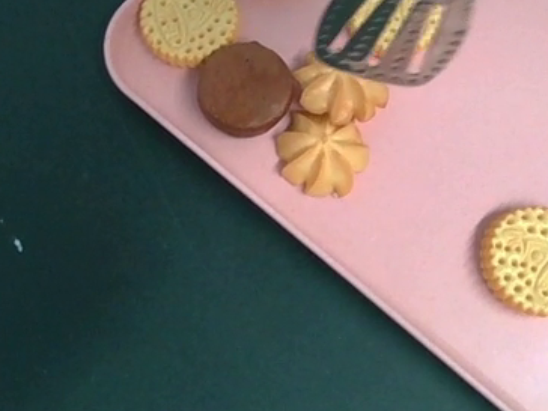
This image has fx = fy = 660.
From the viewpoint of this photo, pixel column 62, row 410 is 28.1 cm away.
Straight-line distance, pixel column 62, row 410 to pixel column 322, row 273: 12.6 cm.
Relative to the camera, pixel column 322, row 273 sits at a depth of 29.8 cm.
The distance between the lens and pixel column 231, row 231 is 30.0 cm.
